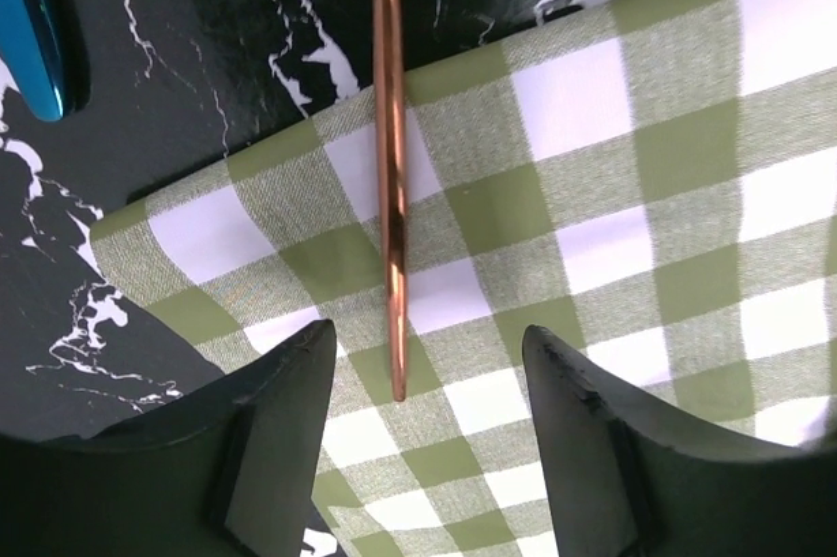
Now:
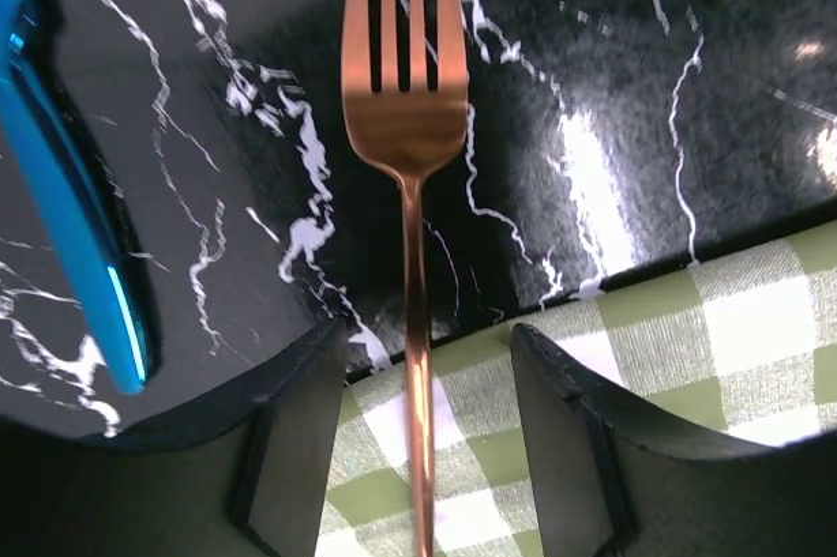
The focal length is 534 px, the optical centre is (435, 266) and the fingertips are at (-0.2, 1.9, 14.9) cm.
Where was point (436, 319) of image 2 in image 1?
[413, 31]
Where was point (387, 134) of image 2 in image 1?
out of view
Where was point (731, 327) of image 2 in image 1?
[765, 28]
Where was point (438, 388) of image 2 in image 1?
[412, 123]
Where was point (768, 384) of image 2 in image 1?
[794, 113]
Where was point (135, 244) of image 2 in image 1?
out of view
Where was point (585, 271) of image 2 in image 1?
out of view
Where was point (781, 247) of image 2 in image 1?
out of view
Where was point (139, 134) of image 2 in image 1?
out of view
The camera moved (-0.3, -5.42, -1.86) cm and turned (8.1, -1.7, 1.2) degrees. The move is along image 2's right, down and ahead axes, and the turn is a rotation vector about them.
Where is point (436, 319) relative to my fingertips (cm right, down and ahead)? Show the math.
Match in image 1: (413, 31)
Lens distortion: small
With the camera's turn undone = (413, 31) rotated by (-8.1, 1.7, -1.2) degrees = (426, 117)
Disparity in y = 117 - 319 = -202 px
Pixels from centre = 117 - 266 = -149 px
Depth = (focal length * move down - pixels from centre * move ahead) / disparity = (534 * (-5.42) - (-149) * (-1.86)) / (-202) = (-2894.28 - 277.14) / (-202) = -3171.42 / (-202) = 15.7 cm
Right of the camera = (x - centre x) * depth / focal length = (436 - 435) * 15.7 / 534 = 0.0 cm
Down from the camera = (y - centre y) * depth / focal length = (319 - 266) * 15.7 / 534 = 1.6 cm
Offset = (right, down, depth) - fingertips = (0.0, 1.6, 15.7) - (-0.2, 1.9, 14.9) = (0.2, -0.3, 0.8) cm
Would the fingertips close on that exact spot? maybe
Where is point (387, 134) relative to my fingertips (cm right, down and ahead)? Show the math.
Match in image 1: out of view, so can't triangulate
Depth by eye ≈ 12.9 cm
Right of the camera = (x - centre x) * depth / focal length = (387 - 435) * 12.9 / 534 = -1.2 cm
Down from the camera = (y - centre y) * depth / focal length = (134 - 266) * 12.9 / 534 = -3.2 cm
Offset = (right, down, depth) - fingertips = (-1.2, -3.2, 12.9) - (-0.2, 1.9, 14.9) = (-1.0, -5.1, -2.0) cm
Would the fingertips close on that exact spot? no
